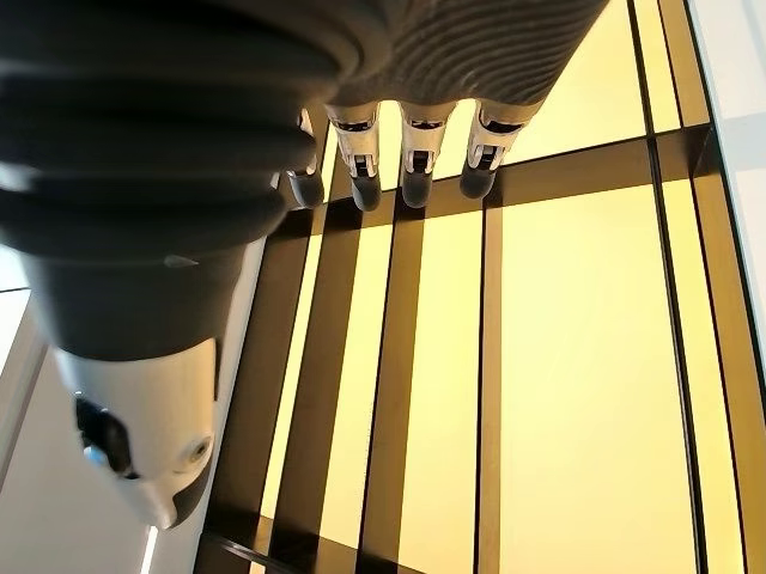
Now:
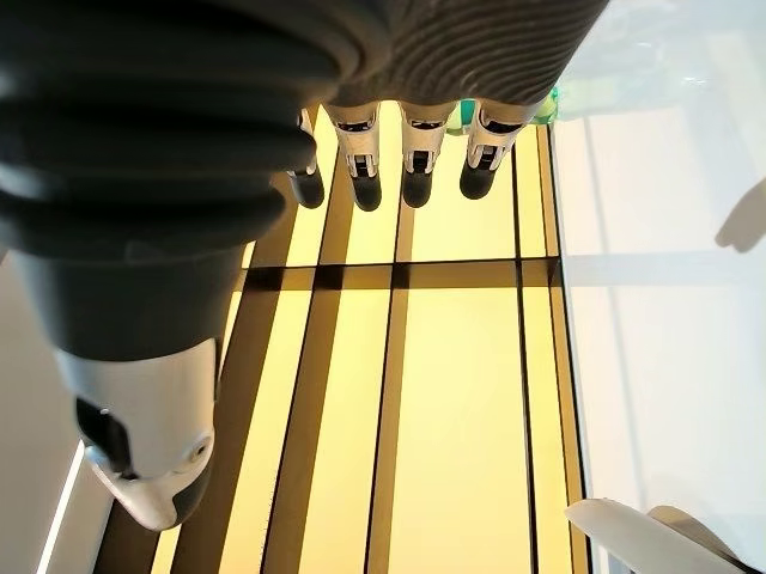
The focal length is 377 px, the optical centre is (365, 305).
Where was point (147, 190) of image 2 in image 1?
on the gripper
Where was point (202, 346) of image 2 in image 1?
on the gripper
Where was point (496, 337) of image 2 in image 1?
[620, 246]
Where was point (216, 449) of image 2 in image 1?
[312, 387]
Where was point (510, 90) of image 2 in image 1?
on the gripper
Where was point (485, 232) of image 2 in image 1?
[599, 121]
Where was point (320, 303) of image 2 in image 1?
[402, 236]
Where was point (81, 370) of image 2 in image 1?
on the gripper
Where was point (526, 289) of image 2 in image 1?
[658, 184]
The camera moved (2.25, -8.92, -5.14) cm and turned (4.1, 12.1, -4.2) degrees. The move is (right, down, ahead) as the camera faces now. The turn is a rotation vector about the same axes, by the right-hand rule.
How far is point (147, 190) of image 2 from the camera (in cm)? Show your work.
In image 1: it moves with the camera, so can't triangulate
Estimated depth: about 5.4 cm
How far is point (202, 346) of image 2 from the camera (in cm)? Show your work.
In image 1: it moves with the camera, so can't triangulate
Estimated depth: about 6.8 cm
